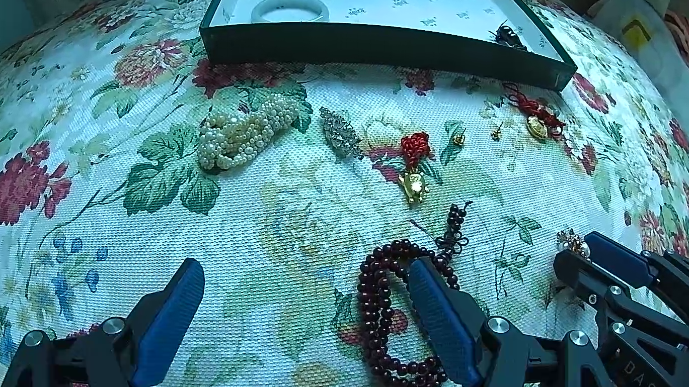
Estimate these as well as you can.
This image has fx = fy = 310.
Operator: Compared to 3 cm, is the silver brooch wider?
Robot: no
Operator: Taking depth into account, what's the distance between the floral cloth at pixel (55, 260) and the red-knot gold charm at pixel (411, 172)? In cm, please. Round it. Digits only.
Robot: 22
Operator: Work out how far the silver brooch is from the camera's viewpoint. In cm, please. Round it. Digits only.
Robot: 18
